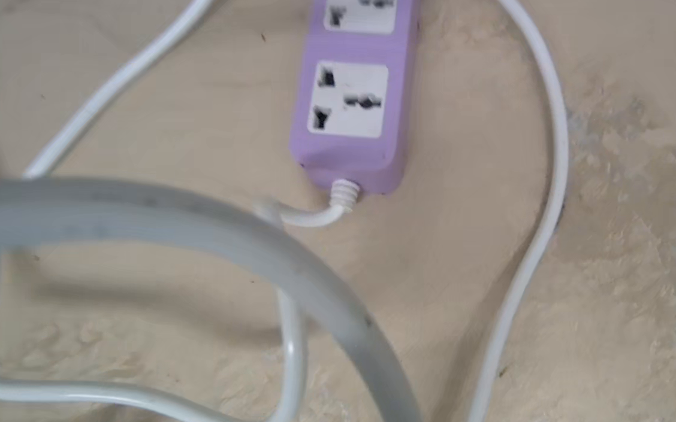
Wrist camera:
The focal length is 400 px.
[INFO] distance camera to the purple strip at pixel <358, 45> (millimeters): 198
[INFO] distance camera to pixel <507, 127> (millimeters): 203
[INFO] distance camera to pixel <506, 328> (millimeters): 176
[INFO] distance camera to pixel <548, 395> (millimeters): 167
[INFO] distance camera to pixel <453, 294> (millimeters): 188
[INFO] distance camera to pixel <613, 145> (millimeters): 188
